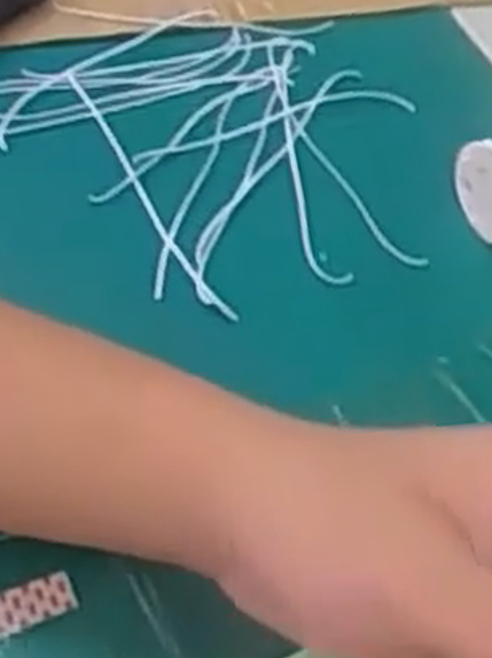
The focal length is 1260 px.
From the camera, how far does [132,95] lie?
0.503 m

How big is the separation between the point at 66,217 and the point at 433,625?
0.816 ft

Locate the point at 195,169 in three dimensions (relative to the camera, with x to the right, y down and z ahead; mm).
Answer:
(-20, -62, 489)

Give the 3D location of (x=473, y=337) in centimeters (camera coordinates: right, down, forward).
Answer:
(8.0, 0.2, 45.6)

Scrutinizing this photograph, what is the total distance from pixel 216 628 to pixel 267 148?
0.625 ft

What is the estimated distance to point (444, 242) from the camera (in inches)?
18.77

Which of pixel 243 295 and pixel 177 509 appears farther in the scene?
pixel 243 295

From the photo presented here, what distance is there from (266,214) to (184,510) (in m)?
0.193

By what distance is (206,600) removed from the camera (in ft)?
1.303

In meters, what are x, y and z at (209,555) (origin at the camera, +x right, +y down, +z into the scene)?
(-0.009, 0.055, 0.318)

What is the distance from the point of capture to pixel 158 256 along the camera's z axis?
1.506ft

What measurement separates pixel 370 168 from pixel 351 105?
31 millimetres

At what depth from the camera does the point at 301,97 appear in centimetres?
51.2

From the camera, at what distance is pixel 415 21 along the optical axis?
21.52 inches

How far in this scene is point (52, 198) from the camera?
47.3 cm

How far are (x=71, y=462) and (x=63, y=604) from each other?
0.077 metres

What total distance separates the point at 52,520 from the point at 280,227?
6.96 inches

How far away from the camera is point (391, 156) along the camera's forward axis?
0.496 meters

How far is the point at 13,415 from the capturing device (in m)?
0.330
